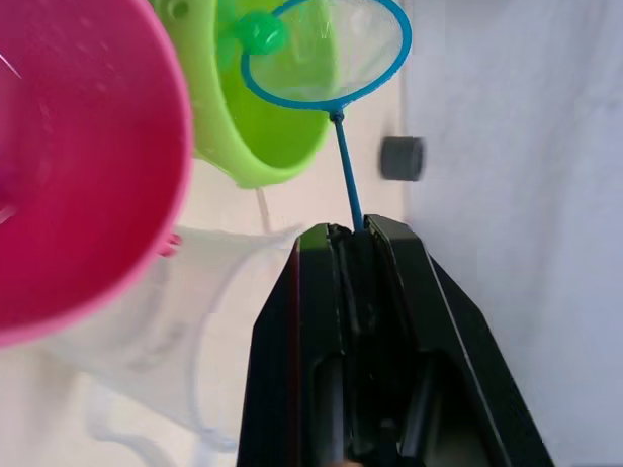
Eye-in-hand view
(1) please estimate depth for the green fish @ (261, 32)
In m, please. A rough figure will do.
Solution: 0.17 metres or so.
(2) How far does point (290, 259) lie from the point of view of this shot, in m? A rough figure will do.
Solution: 0.07 metres, roughly.
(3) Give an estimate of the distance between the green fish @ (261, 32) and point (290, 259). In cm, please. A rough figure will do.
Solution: roughly 14 centimetres
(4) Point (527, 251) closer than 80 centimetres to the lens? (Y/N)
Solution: Y
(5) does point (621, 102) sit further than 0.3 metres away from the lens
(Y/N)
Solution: Y
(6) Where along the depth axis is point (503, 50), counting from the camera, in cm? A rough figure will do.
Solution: Point (503, 50) sits about 50 centimetres away.
